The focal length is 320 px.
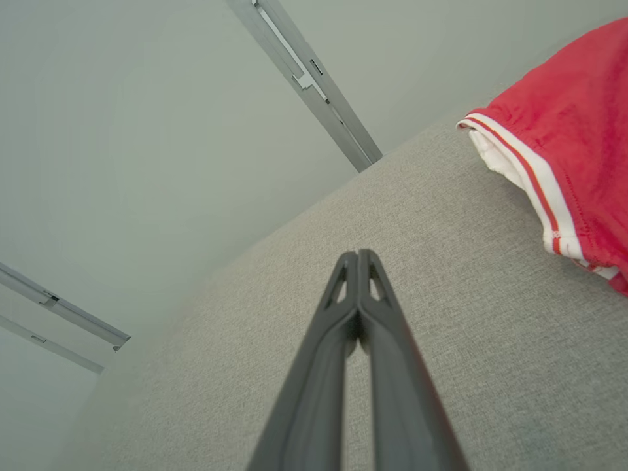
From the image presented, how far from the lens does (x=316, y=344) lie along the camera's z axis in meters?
0.07

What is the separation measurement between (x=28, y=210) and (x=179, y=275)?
392 millimetres

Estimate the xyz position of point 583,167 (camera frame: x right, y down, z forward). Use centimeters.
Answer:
(14.8, -3.8, 16.1)

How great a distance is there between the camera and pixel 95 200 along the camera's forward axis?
0.84 meters

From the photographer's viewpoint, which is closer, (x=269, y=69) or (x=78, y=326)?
(x=269, y=69)

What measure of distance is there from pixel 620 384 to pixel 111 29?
33.81 inches

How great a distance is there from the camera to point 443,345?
197 millimetres

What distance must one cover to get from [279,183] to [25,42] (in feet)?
1.82

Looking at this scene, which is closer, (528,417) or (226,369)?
(528,417)

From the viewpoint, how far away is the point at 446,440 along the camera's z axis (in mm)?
51

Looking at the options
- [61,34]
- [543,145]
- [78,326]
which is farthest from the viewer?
[78,326]

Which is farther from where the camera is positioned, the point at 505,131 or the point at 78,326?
the point at 78,326

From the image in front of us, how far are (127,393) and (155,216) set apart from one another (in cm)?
50.5

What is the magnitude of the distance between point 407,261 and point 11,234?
1.08m

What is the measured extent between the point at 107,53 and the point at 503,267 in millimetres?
792

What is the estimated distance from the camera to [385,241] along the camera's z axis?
0.985 feet

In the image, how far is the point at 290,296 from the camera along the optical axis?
345 millimetres

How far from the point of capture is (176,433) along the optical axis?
0.32 meters

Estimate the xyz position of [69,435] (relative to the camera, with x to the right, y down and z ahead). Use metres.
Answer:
(-0.389, 0.319, 0.538)

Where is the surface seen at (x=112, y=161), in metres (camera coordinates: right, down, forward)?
(-0.462, -0.170, 0.788)

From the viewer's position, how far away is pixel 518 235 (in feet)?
0.69

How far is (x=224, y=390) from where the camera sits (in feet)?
1.03

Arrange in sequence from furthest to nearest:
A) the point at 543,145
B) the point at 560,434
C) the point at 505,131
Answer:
1. the point at 505,131
2. the point at 543,145
3. the point at 560,434
